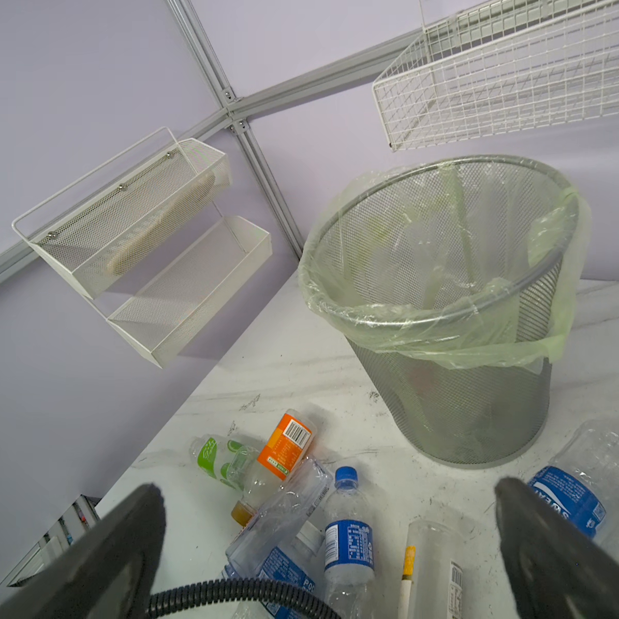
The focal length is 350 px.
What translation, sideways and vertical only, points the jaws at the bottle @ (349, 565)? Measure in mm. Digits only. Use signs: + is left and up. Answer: -25, -315
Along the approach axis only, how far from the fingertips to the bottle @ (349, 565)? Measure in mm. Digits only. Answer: 153
